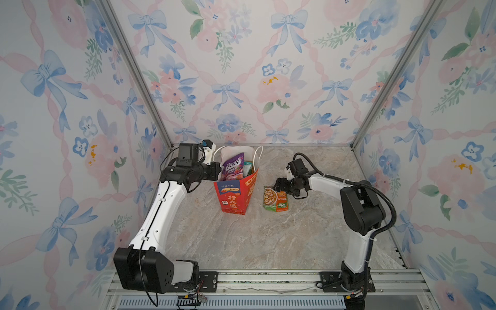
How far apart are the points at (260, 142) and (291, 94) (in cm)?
36.9
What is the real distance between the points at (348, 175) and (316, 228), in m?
0.388
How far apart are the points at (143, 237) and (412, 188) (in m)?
1.007
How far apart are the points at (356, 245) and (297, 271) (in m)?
0.307
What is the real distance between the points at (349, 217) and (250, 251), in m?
0.457
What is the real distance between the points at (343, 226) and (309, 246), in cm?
20.1
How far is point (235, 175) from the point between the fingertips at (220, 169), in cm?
6.9
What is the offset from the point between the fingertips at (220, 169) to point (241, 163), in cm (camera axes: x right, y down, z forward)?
8.2, -2.3, 3.7
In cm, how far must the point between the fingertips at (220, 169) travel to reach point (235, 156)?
10.8
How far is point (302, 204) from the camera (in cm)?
97.6
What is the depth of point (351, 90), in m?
0.989
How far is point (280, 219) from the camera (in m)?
0.921
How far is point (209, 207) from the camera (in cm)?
96.1
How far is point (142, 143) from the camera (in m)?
0.976
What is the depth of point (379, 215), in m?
0.538
